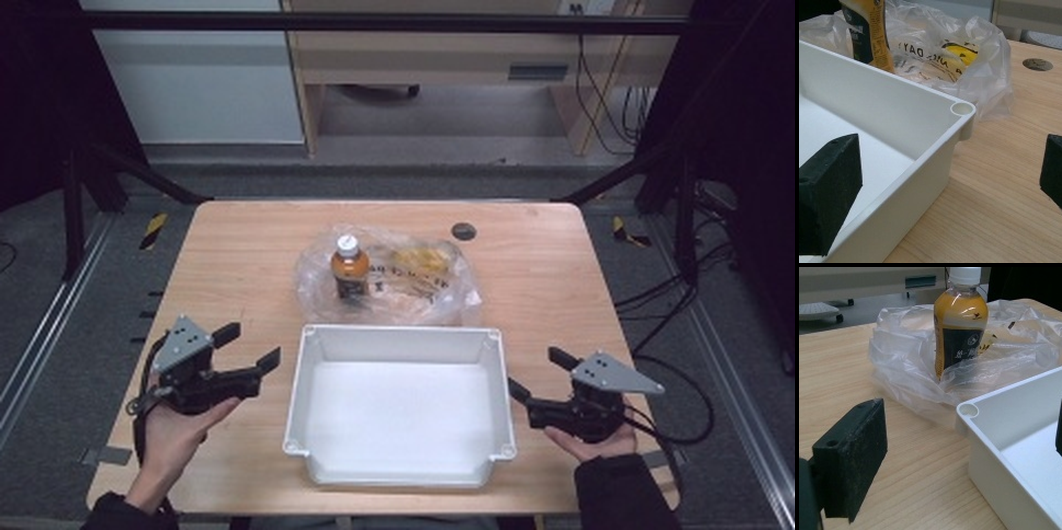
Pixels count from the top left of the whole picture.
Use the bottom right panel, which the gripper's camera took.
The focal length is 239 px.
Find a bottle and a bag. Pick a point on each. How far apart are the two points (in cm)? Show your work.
Bottle: pixel (960, 327), depth ≈ 23.9 cm
Bag: pixel (901, 360), depth ≈ 24.1 cm
Difference in the image plane ≈ 6.8 cm
Depth difference = 24.1 - 23.9 = 0.2 cm
Distance = √(difference in the image plane² + depth difference²) = √(6.8² + 0.2²) = 6.8 cm
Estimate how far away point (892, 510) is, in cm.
21.1
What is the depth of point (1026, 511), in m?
0.165
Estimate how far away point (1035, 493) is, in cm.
14.8
